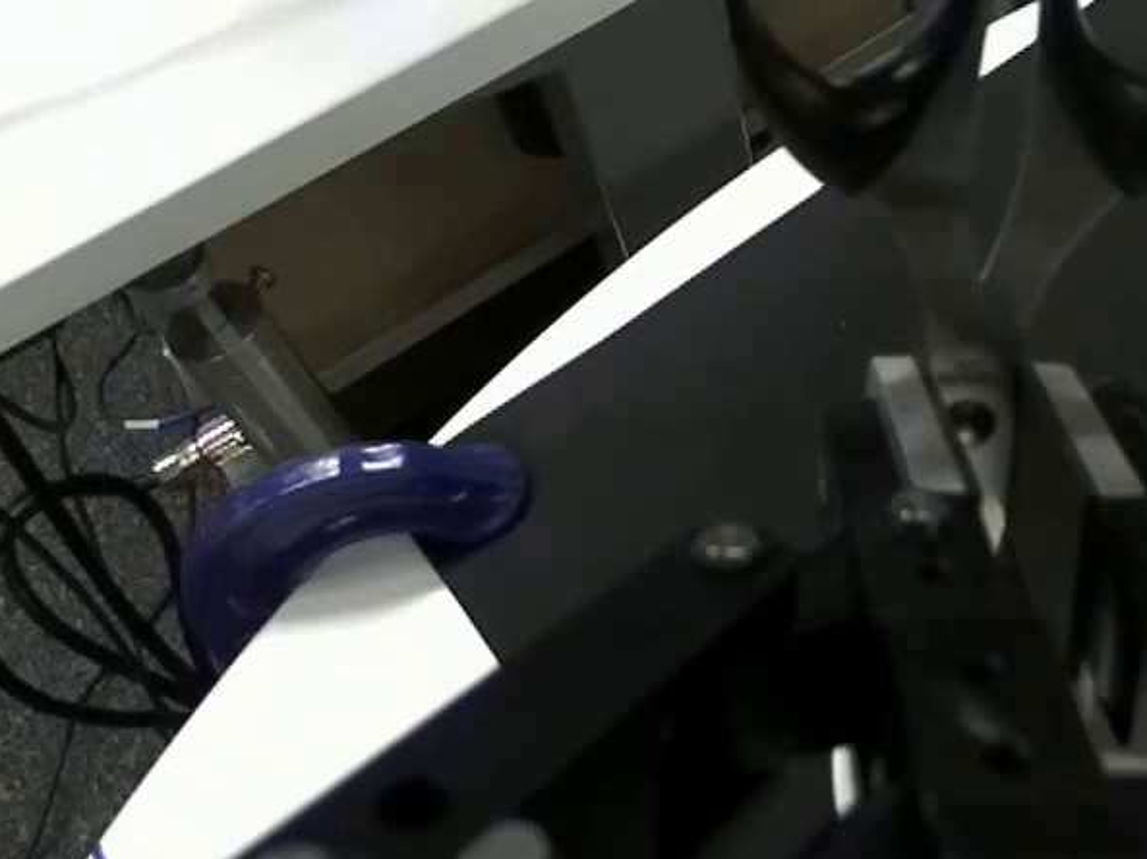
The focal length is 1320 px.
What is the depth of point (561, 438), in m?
0.383
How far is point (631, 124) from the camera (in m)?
0.606
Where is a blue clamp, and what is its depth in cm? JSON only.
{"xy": [354, 494], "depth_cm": 35.4}
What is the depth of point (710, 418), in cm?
37.9
